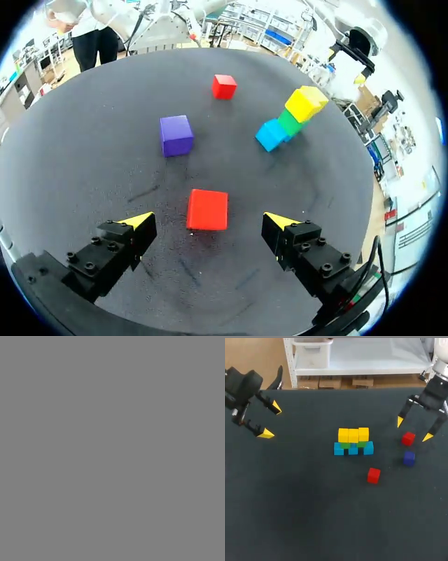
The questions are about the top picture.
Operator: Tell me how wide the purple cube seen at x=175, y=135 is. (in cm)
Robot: 3.0
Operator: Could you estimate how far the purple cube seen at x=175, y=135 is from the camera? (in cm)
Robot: 13.2
